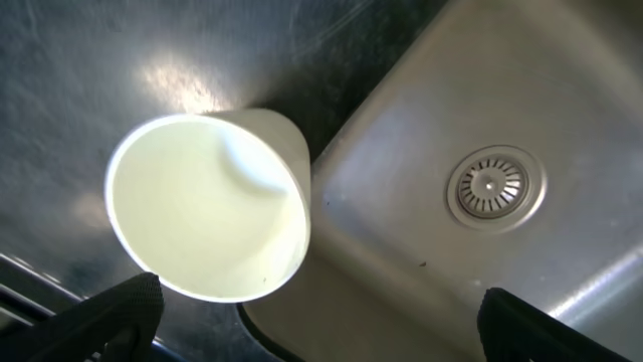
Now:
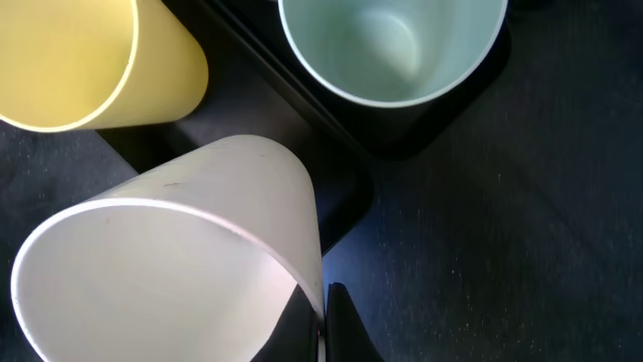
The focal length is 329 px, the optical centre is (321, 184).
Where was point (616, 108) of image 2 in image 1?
out of view
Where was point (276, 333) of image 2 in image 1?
on the gripper
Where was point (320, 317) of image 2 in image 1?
on the gripper
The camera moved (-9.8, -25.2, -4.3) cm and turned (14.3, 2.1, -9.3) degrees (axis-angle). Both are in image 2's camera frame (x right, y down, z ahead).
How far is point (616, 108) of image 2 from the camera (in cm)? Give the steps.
Match in image 1: out of view, so can't triangulate
Estimated depth ~ 20.9 cm
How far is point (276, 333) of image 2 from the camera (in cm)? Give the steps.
Match in image 1: it moves with the camera, so can't triangulate
Estimated depth ~ 6.5 cm
